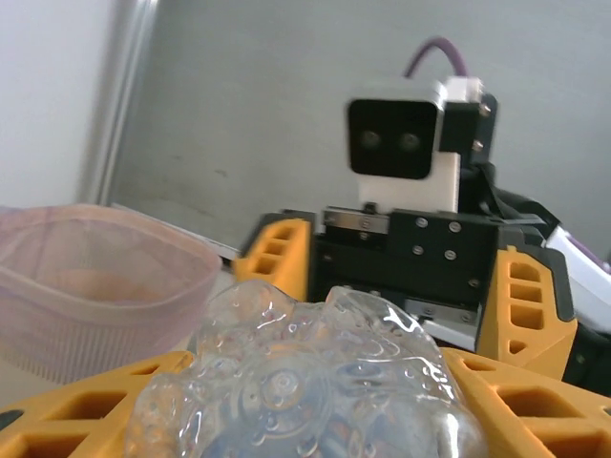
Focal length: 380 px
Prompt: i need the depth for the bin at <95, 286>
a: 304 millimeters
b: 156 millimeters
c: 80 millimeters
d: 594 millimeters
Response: d

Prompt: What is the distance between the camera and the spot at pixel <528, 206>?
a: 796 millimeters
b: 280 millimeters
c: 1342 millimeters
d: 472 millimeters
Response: b

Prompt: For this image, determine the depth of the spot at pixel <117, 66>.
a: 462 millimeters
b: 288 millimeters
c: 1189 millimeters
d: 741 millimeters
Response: d

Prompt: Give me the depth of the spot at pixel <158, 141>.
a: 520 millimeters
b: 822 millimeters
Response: b

